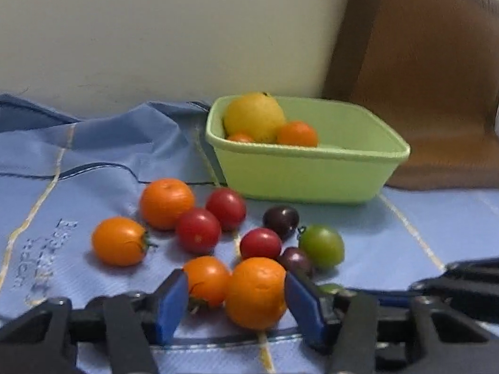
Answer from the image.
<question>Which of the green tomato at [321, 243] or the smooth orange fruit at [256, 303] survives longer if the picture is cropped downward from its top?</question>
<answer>The smooth orange fruit.</answer>
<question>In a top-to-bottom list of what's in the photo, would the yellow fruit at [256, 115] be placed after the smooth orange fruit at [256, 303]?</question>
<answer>No.</answer>
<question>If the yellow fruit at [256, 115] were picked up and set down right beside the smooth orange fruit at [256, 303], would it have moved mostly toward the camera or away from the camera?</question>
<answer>Toward the camera.</answer>
